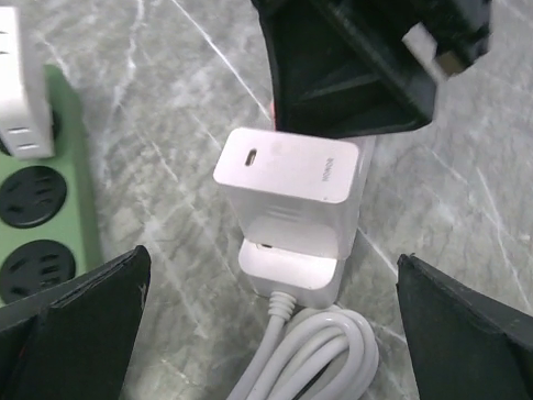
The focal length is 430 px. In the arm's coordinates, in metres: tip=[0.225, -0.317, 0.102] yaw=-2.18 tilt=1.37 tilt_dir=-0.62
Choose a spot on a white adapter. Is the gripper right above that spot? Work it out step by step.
White adapter: at (9, 68)
Where the gripper would land: (272, 315)
Offset right in the picture ≈ -0.117 m
Offset up in the picture ≈ 0.088 m
Picture right, in the arm's axes = (cos(yaw), sin(yaw)) = (cos(-2.18), sin(-2.18)) = (-0.572, -0.820)
Picture up, in the arm's axes = (-sin(yaw), cos(yaw)) = (0.820, -0.572)
Move = offset right · picture right + offset up · picture up = -0.117 · (-0.572, -0.820) + 0.088 · (0.820, -0.572) = (0.139, 0.046) m
Goal = tip + move = (0.225, -0.317) + (0.139, 0.046) = (0.364, -0.271) m
Length of the move = √(0.139² + 0.046²) = 0.146 m
Lined up (within 0.02 m)? 0.146 ≥ 0.02, so no
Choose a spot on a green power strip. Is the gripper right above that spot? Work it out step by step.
Green power strip: at (73, 228)
Where the gripper would land: (272, 315)
Offset right in the picture ≈ -0.103 m
Offset up in the picture ≈ 0.041 m
Picture right, in the arm's axes = (cos(yaw), sin(yaw)) = (cos(-2.18), sin(-2.18)) = (-0.572, -0.820)
Picture up, in the arm's axes = (-sin(yaw), cos(yaw)) = (0.820, -0.572)
Move = offset right · picture right + offset up · picture up = -0.103 · (-0.572, -0.820) + 0.041 · (0.820, -0.572) = (0.093, 0.061) m
Goal = tip + move = (0.225, -0.317) + (0.093, 0.061) = (0.318, -0.256) m
Length of the move = √(0.093² + 0.061²) = 0.111 m
Lined up (within 0.02 m)? 0.111 ≥ 0.02, so no
